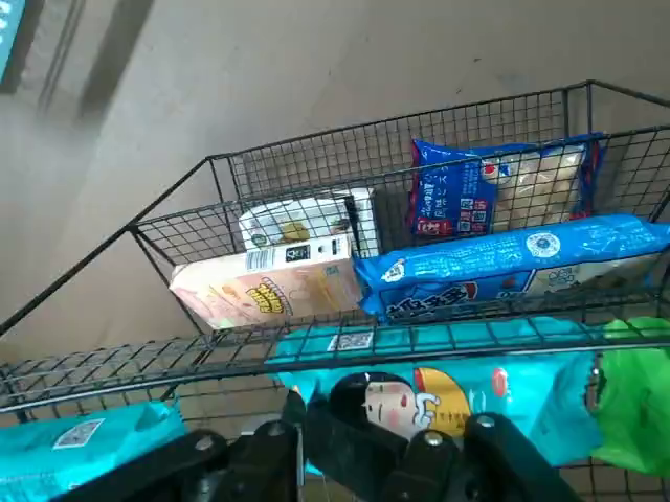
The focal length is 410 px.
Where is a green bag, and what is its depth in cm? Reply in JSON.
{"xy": [633, 405], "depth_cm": 12.4}
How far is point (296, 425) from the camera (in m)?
0.12
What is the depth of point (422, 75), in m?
0.46
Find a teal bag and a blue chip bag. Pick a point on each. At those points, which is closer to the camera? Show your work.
Teal bag: at (52, 457), depth ≈ 16.8 cm
Blue chip bag: at (599, 251), depth ≈ 28.0 cm
Compare the depths: 16.8 < 28.0
Closer to the camera: teal bag
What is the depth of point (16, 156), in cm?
56.5
